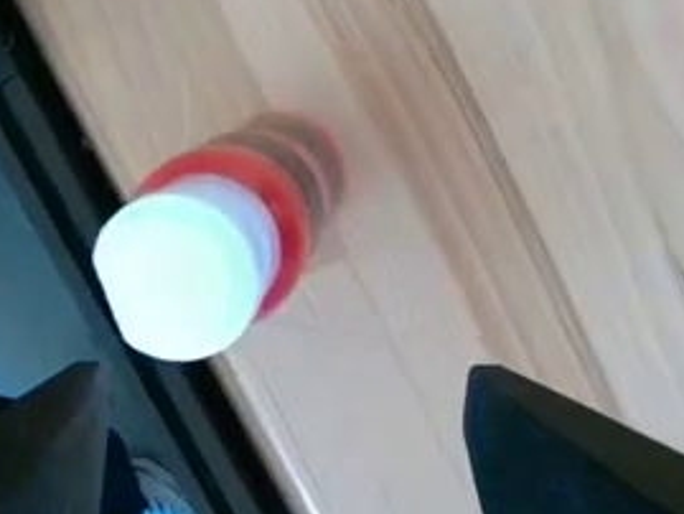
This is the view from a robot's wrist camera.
The depth at the point at [303, 380] is 24 cm.
The distance from the camera to the point at [578, 349] exceeds that to the red paint bottle at [209, 263] by 10 cm.
The distance from the point at [448, 494] to the red paint bottle at [209, 263] is 14 cm.
Going straight from the point at [578, 349] to the point at [80, 505] covers 16 cm.
